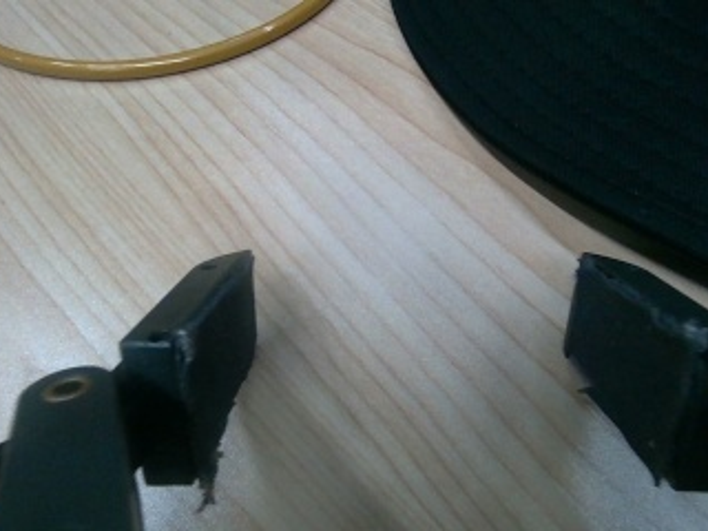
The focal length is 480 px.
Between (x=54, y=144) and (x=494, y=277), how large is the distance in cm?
12.7

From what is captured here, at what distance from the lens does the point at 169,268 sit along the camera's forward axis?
0.387 feet

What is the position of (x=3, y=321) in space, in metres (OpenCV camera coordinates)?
(-0.081, 0.013, 0.113)

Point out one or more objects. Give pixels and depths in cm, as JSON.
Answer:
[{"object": "brim", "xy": [669, 120], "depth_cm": 11.9}]

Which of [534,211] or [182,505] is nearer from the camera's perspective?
[182,505]

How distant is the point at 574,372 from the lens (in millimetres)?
103

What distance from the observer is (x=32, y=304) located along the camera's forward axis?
0.377 feet

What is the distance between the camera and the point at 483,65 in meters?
0.138

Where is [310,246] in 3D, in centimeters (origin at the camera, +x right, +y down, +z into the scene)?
(-1.1, -0.5, 12.0)

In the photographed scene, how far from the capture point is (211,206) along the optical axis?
12.7 cm

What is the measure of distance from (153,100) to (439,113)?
8.6cm

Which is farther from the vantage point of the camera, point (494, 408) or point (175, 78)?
point (175, 78)

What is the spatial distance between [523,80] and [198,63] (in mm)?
98

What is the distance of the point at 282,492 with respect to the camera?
0.307ft

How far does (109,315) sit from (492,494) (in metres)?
0.092

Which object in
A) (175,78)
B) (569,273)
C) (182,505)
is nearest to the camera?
(182,505)

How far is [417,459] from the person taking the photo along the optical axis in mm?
96

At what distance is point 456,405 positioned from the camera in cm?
10.0
